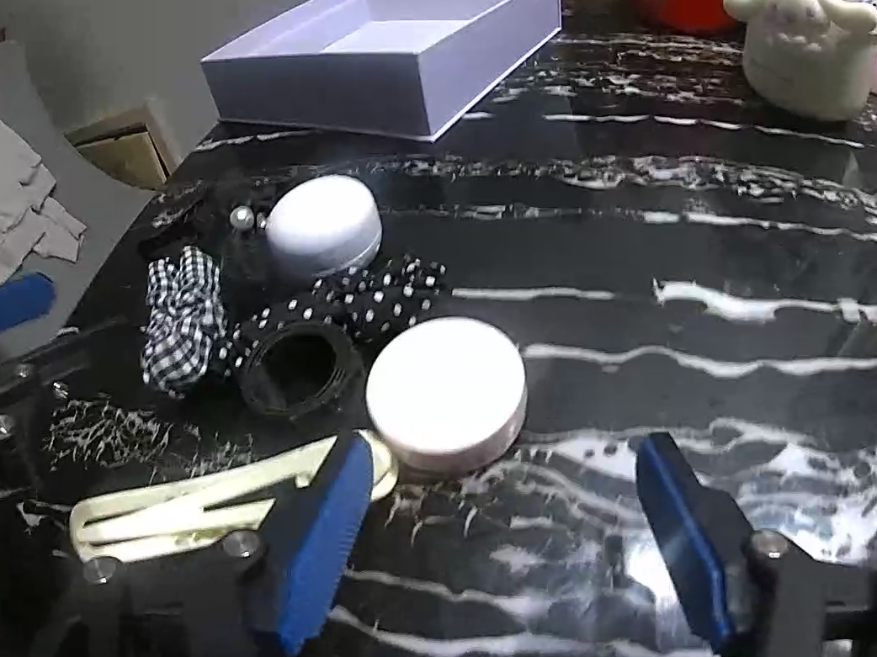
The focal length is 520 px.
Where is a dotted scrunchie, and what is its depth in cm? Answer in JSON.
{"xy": [357, 304], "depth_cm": 18.0}
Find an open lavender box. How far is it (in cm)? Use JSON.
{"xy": [382, 51], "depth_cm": 26.5}
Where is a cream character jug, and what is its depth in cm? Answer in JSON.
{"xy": [811, 9], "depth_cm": 22.1}
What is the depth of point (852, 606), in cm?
5.8
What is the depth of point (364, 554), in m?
0.143
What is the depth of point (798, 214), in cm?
23.1
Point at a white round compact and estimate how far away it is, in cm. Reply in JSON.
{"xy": [447, 392], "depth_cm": 15.6}
